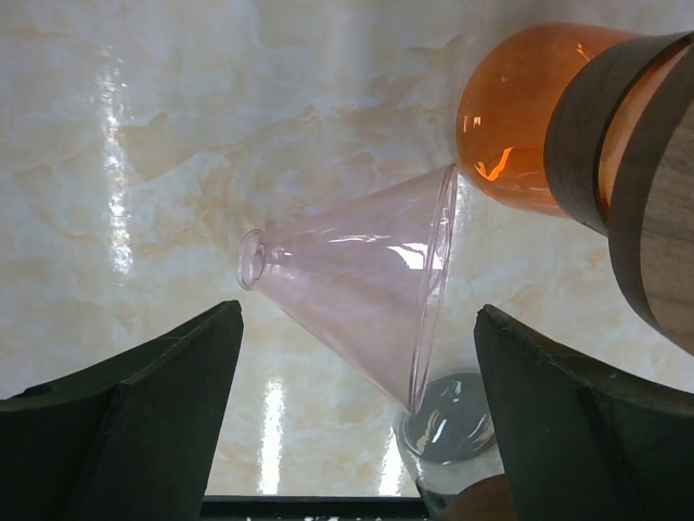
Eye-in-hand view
Is the separation between the surface at 471,149 and the camera under 0.4 m? -> Yes
is the surface at 365,123 closer than 0.51 m to the camera -> Yes
Looking at this photo, what's the depth of the surface at 278,466, in meters? Digits only. -> 0.300
How far apart, point to point, are the surface at 18,228 and the surface at 471,149, in meters? Digits only. -> 0.238
How far back from the lens is the surface at 18,228, in meters? Digits only. -> 0.218
Tell me the distance from the viewpoint to the surface at 288,227. I need it in meters. Digits only. -> 0.232
Find the depth of the surface at 409,188. I need it in meters. Digits only. -> 0.230
